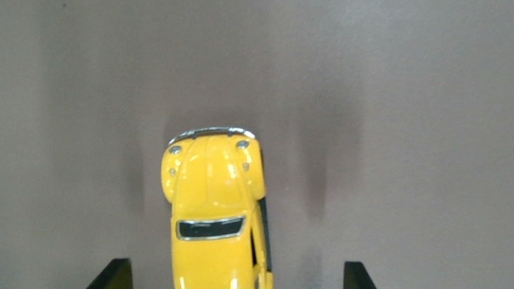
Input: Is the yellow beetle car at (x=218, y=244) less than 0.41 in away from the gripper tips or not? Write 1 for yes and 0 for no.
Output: 0
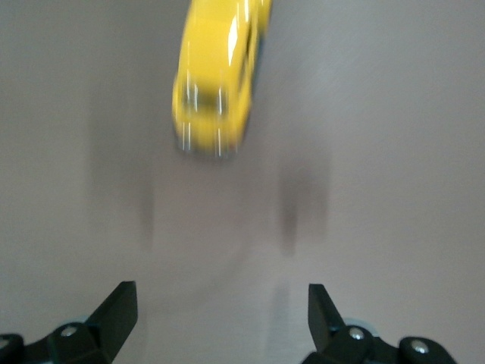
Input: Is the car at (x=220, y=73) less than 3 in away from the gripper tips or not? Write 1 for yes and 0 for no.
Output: 0
